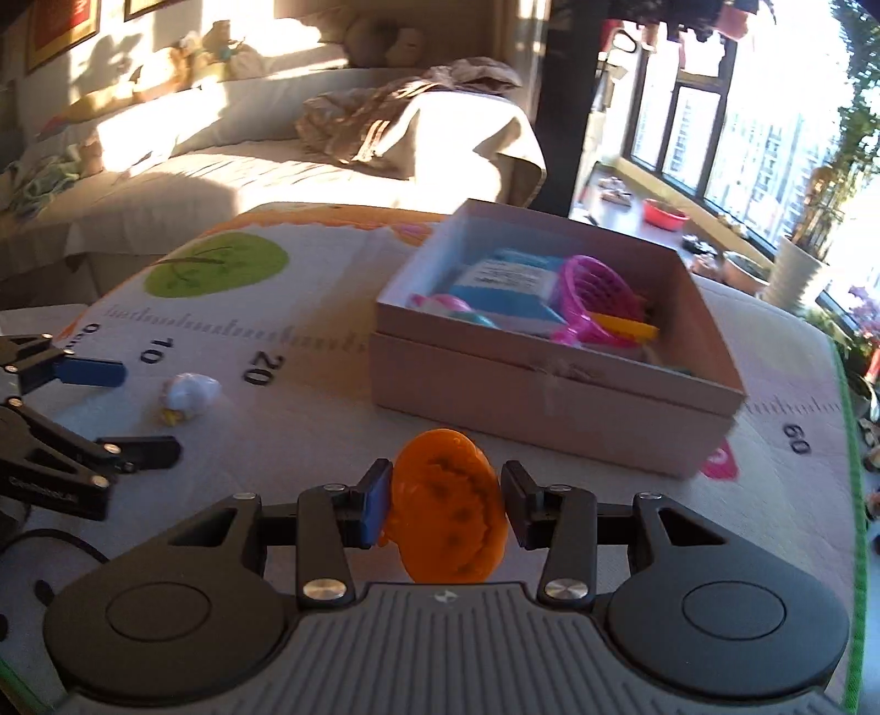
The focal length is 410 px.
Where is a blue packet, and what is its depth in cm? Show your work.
Position in the image: (511, 286)
Endpoints: (455, 280), (554, 297)
Span in pixels = sqrt((554 - 455)**2 + (297 - 280)**2) = 100 px
Real span ~ 6.8 cm
Depth = focal length * real span / span in pixels = 410 * 6.8 / 100 = 27.9 cm
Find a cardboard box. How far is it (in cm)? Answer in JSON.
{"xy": [591, 403], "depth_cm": 19.1}
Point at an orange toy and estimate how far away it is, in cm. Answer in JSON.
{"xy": [447, 522], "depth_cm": 11.3}
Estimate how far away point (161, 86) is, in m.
1.094
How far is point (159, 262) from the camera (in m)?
0.360
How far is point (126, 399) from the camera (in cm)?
21.1
